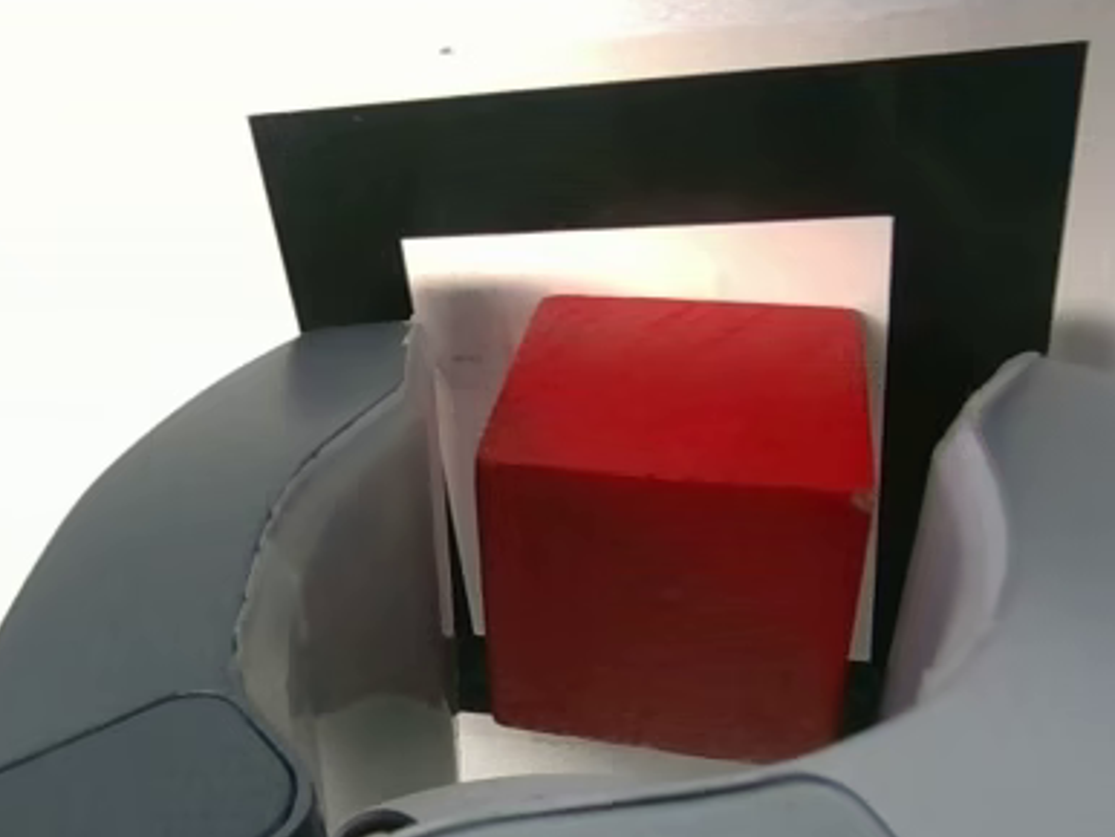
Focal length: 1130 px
> Am I right that the red cube at (674,520) is wider than 2.1 centimetres? True or false?
true
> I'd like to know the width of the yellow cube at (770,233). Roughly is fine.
not in this picture
